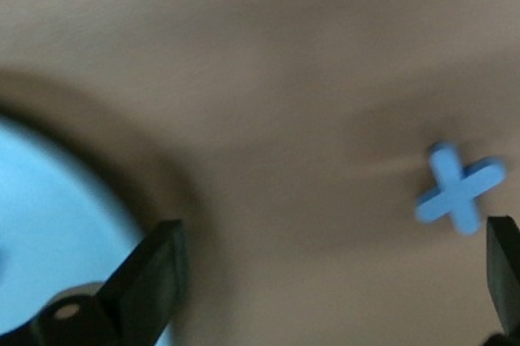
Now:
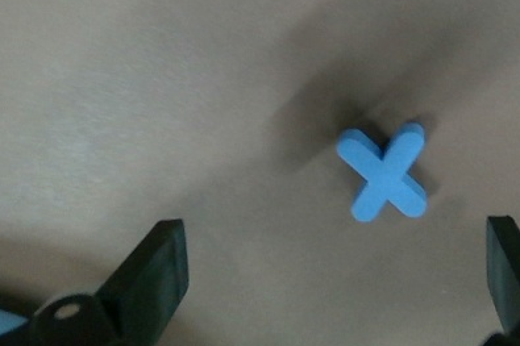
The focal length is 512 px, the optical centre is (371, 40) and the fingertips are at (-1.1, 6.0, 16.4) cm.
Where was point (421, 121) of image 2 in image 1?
[507, 160]
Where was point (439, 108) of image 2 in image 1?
out of view
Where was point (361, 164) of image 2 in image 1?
[444, 175]
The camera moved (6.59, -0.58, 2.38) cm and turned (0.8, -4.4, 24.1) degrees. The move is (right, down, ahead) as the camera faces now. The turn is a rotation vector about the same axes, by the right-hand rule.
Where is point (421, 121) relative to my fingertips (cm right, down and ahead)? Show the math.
Match in image 1: (507, 160)
Lens distortion: small
Corrected for the turn = (507, 160) rotated by (-0.8, 4.4, -24.1) degrees = (590, 94)
Parallax in x = 590 − 421 = 169 px
Pixels from centre = 590 − 371 = 219 px
Depth = (focal length × move right − pixels from centre × move ahead) ÷ parallax = (512 × 6.59 − 219 × 2.38) ÷ 169 = (3374.08 − 521.22) ÷ 169 = 2852.86 ÷ 169 = 16.9 cm
Right of the camera = (x − centre x) × depth ÷ focal length = (421 − 371) × 16.9 ÷ 512 = 1.7 cm
Down from the camera = (y − centre y) × depth ÷ focal length = (121 − 40) × 16.9 ÷ 512 = 2.7 cm
Offset = (right, down, depth) − fingertips = (1.7, 2.7, 16.9) − (-1.1, 6.0, 16.4) = (2.8, -3.3, 0.5) cm
Between the fingers? no
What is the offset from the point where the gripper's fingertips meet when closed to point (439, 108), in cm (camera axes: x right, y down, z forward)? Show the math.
Match in image 1: out of view, so can't triangulate
Depth by eye ≈ 17.1 cm
Right of the camera = (x − centre x) × depth ÷ focal length = (439 − 371) × 17.1 ÷ 512 = 2.3 cm
Down from the camera = (y − centre y) × depth ÷ focal length = (108 − 40) × 17.1 ÷ 512 = 2.3 cm
Offset = (right, down, depth) − fingertips = (2.3, 2.3, 17.1) − (-1.1, 6.0, 16.4) = (3.4, -3.7, 0.7) cm
Between the fingers? no
